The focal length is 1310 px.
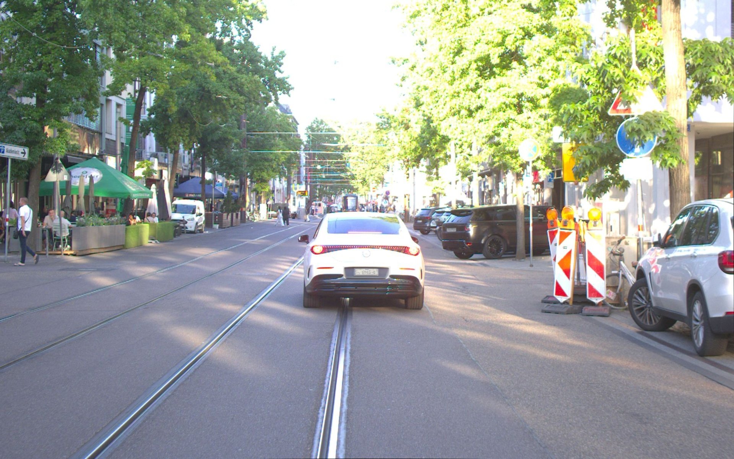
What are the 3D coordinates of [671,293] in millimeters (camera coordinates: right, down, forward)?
(3834, 855, 16391)

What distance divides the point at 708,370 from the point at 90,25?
30.5 meters

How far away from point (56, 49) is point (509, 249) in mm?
15332

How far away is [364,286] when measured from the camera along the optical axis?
18541mm

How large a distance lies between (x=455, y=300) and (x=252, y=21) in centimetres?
5053

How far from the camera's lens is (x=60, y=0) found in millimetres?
38080

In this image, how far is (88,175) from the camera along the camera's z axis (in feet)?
166

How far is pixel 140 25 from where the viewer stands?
37662mm

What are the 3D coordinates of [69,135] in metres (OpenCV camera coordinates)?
(-10.79, -3.22, 47.80)

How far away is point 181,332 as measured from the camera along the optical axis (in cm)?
1570

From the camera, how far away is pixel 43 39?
3946 centimetres

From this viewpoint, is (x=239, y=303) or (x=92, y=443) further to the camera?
(x=239, y=303)

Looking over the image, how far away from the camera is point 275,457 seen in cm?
805

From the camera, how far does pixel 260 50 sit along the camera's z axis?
226 feet

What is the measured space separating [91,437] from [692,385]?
19.1ft

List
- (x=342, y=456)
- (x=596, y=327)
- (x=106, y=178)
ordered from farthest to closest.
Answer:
(x=106, y=178) → (x=596, y=327) → (x=342, y=456)

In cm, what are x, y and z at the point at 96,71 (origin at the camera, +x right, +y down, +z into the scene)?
(-816, -464, 3984)

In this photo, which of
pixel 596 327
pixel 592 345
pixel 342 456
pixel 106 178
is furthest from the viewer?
pixel 106 178

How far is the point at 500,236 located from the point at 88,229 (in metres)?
13.1

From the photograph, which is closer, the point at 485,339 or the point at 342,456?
the point at 342,456

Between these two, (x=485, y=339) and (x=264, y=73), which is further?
(x=264, y=73)

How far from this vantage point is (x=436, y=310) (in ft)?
64.7

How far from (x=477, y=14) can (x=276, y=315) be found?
26.2 m
